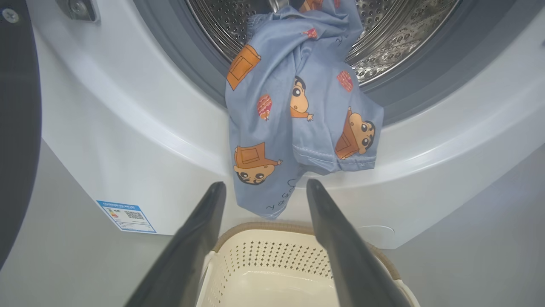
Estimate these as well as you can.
distance from camera to the washer located at (128,140)? Roughly is fine. around 21 cm
Pixel (353,194) or pixel (295,267), which one's closer? pixel (353,194)
Can you measure pixel (334,37) to the washer located at (128,140)? Roughly is fine. around 24 cm
Is pixel (249,48) less than 8.5 cm away from where the picture was taken? (Y/N) N
How far is pixel (243,57) located from pixel (353,194)? Roughly is fine. around 22 cm
